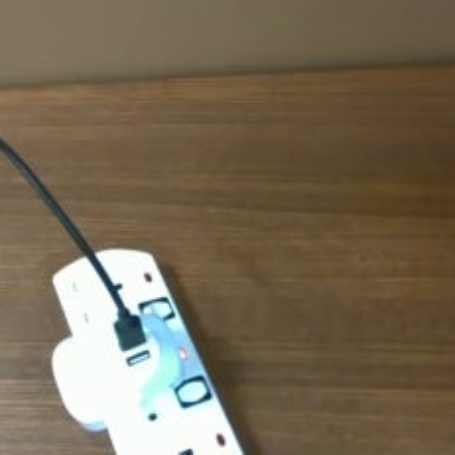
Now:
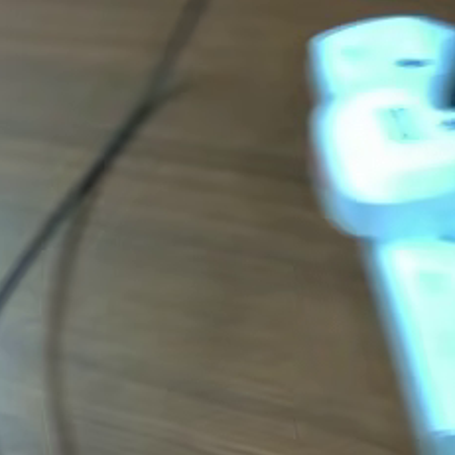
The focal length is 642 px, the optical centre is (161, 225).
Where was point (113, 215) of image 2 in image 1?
out of view
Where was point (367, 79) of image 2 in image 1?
[89, 304]
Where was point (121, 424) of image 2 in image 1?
out of view
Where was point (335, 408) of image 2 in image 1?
out of view
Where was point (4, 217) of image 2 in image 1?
out of view
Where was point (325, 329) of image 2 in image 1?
out of view
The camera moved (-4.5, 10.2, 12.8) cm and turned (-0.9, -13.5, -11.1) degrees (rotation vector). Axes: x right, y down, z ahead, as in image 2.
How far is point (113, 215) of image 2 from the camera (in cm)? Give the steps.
Same point in image 1: out of view, so can't triangulate
Depth by eye: about 28.4 cm
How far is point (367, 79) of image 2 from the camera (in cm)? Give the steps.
Same point in image 1: (89, 304)
Lens distortion: small
Corrected for the turn = (89, 304) rotated by (0.9, 13.5, 11.1) degrees = (227, 293)
Parallax in y = 293 - 79 = 214 px
Pixels from centre = 293 - 225 = 68 px
Depth = (focal length * move down - pixels from centre * move ahead) / parallax = (642 * 10.2 - 68 * 12.8) / 214 = (6548.4 - 870.4) / 214 = 5678 / 214 = 26.5 cm
